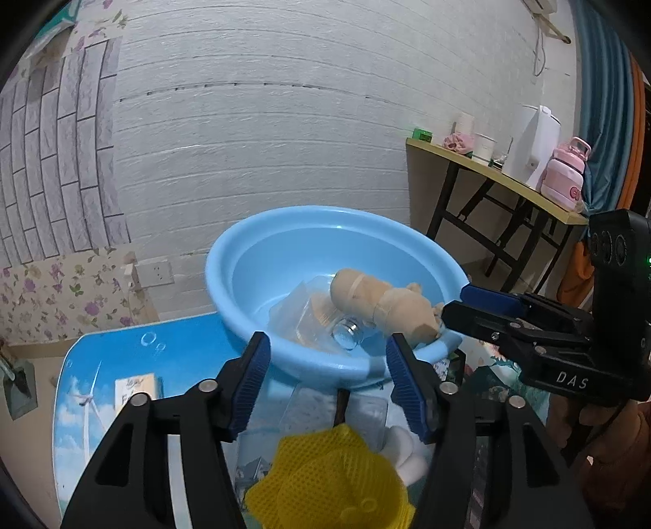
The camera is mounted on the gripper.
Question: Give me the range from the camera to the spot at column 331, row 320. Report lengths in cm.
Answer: 24.7

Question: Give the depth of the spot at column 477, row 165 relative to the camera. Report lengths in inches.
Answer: 21.1

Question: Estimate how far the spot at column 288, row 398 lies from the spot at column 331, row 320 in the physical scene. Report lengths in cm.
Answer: 8.9

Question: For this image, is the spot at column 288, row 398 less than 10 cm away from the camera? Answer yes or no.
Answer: no

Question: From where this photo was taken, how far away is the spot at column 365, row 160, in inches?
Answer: 29.1

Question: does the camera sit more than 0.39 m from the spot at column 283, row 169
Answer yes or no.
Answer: yes

